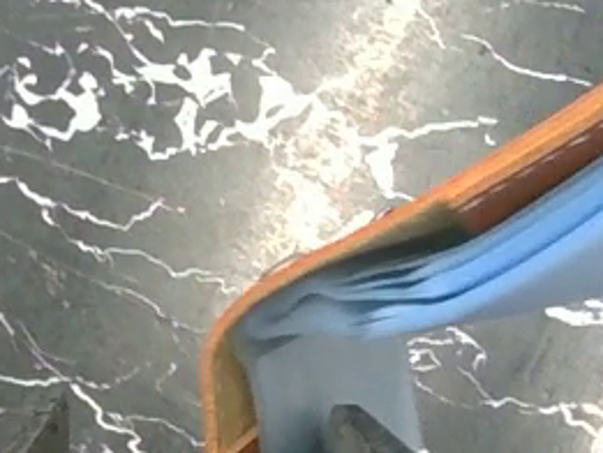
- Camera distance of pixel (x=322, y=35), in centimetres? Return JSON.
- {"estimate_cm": 42.4}
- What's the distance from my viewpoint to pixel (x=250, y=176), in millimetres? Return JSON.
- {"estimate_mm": 419}
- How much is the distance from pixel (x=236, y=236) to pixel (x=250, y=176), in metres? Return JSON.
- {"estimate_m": 0.026}
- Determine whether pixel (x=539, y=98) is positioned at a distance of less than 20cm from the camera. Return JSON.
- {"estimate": false}
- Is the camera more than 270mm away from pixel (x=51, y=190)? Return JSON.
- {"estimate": true}
